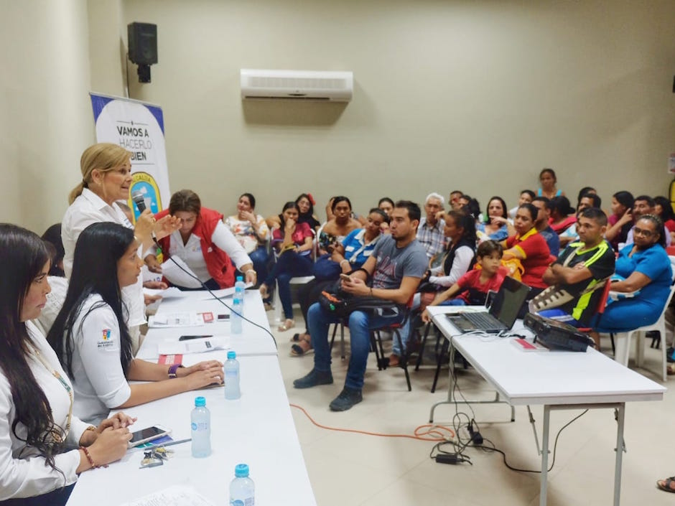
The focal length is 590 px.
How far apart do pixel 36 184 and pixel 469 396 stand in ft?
10.0

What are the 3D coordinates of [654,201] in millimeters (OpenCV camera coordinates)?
(3270, -533, 6043)

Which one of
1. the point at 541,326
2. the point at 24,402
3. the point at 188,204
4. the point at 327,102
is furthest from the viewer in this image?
the point at 327,102

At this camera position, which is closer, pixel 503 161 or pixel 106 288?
pixel 106 288

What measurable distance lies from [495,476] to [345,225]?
11.1 ft

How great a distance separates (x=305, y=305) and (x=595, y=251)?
2.53 m

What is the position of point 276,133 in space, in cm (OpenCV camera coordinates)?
(-76, -148, 723)

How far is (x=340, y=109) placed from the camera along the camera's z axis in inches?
287

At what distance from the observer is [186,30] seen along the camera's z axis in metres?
6.97

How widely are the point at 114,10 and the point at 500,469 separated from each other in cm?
557

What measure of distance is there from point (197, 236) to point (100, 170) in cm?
95

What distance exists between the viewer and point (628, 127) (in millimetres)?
7677

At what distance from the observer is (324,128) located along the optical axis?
23.9ft

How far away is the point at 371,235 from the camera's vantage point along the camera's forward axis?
17.2 ft

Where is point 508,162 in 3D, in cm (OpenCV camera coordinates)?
(220, -117, 757)

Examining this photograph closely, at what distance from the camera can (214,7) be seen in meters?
6.98

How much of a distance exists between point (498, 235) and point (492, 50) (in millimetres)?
2910

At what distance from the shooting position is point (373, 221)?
514 cm

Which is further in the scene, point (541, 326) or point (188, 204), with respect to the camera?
point (188, 204)

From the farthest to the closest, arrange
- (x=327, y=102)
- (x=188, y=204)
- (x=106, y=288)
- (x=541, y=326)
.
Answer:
(x=327, y=102) > (x=188, y=204) > (x=541, y=326) > (x=106, y=288)

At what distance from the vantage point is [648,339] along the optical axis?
5333mm

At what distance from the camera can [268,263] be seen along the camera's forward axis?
6515 millimetres
